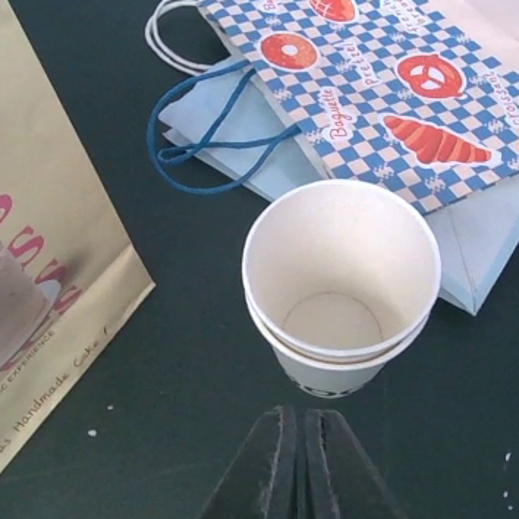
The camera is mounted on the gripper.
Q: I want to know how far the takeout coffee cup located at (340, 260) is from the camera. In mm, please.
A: About 319 millimetres.
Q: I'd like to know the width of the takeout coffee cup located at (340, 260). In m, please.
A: About 0.087 metres.
